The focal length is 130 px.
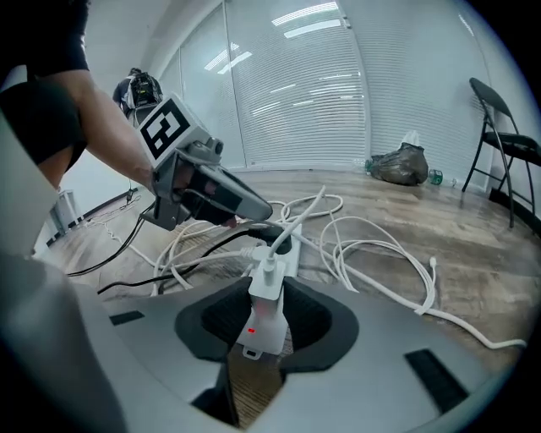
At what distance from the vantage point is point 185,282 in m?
0.17

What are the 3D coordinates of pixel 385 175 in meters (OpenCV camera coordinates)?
(0.591, -0.198, 0.503)

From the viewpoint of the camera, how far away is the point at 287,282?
3.60 inches

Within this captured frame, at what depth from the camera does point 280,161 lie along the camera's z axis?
1.11 metres

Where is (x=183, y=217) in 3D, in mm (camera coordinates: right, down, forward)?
(-113, 5, 151)

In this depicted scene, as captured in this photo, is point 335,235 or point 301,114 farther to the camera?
point 301,114

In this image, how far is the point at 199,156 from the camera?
0.424ft

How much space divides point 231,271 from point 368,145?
103.4cm

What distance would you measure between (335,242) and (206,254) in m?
0.24

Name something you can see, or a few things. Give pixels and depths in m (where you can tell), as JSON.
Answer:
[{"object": "black plug", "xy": [286, 244]}, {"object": "power strip", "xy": [260, 331]}, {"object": "white charger", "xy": [264, 277], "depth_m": 0.100}]

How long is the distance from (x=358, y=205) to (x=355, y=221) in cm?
9.4

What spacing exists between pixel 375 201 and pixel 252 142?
1.18 m

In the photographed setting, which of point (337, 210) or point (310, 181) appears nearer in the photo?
point (337, 210)

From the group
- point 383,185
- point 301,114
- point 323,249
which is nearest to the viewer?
point 323,249

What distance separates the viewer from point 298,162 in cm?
101.7

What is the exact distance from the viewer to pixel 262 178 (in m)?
0.86

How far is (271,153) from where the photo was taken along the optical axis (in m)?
1.11

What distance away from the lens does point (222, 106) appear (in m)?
1.12
